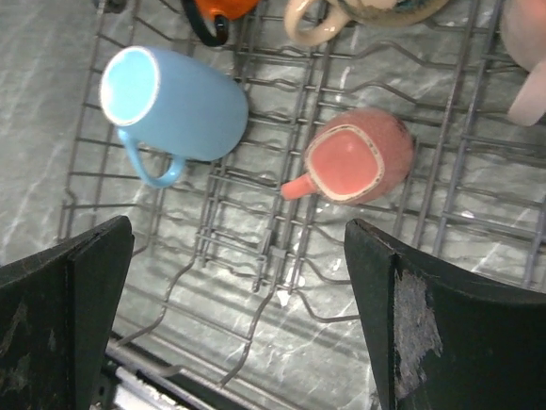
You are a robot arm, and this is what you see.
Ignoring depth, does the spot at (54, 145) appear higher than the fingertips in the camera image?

Yes.

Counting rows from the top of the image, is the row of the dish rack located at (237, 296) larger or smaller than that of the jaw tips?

The row number is larger for the dish rack located at (237, 296).

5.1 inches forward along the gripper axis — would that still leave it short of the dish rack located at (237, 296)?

No.

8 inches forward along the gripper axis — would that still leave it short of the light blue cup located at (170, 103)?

No.

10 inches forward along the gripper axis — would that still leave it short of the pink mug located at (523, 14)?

No.

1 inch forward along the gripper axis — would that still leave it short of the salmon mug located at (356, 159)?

Yes.

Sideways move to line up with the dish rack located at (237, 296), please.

The off-center distance of the dish rack located at (237, 296) from the gripper centerline is 10 millimetres left.

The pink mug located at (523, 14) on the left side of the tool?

No.

